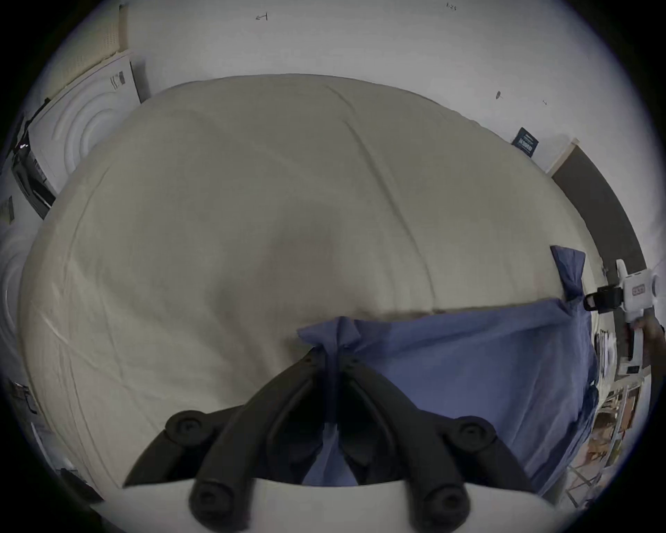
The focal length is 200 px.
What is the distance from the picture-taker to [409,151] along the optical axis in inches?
9.02

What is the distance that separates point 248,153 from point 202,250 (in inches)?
4.89

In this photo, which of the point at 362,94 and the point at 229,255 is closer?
the point at 229,255

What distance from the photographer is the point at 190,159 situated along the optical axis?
171 millimetres

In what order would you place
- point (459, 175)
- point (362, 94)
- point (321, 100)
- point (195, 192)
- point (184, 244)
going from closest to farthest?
1. point (184, 244)
2. point (195, 192)
3. point (459, 175)
4. point (321, 100)
5. point (362, 94)

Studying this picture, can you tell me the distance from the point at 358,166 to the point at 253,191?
0.363 ft

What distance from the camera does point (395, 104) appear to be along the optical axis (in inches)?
13.93

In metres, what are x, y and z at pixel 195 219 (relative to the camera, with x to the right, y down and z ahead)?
(-0.116, -0.041, 0.137)

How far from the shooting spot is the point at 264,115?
0.233m

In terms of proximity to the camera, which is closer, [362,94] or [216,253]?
[216,253]

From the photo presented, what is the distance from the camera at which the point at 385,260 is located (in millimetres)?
153

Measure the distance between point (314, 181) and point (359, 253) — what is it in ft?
0.267

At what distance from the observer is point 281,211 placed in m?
0.151

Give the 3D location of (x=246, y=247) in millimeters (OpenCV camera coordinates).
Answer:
(-63, -15, 135)

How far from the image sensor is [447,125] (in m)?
0.359

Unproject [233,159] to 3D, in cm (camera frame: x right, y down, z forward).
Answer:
(-10.8, -11.6, 17.4)

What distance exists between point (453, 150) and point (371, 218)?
0.274 m

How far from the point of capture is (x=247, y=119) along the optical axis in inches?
8.76

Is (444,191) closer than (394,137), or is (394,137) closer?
(444,191)

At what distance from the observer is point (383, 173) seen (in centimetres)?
19.2

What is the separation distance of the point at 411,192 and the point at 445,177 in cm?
8.2

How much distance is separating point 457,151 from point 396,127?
0.406 ft

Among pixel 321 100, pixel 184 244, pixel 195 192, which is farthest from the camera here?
pixel 321 100
